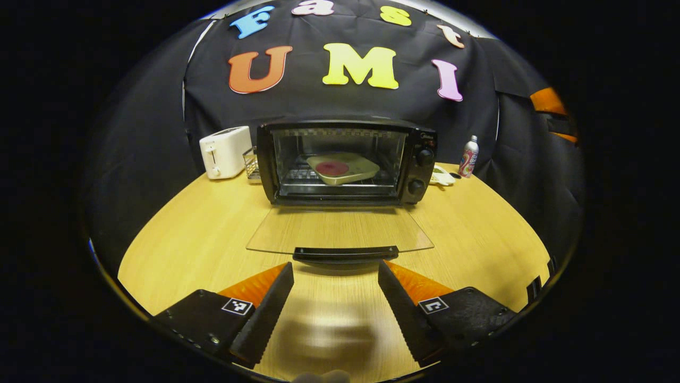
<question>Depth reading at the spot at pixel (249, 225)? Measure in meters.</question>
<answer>approximately 0.288 metres</answer>
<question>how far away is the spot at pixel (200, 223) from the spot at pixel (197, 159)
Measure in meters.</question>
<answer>approximately 0.571 metres</answer>
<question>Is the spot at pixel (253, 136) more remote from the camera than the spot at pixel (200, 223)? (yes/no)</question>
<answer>yes</answer>
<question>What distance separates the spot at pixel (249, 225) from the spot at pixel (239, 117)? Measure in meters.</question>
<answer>approximately 0.575 metres</answer>
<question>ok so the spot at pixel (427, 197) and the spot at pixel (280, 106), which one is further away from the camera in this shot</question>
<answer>the spot at pixel (280, 106)</answer>
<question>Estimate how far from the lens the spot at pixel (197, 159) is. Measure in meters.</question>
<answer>approximately 0.595 metres</answer>
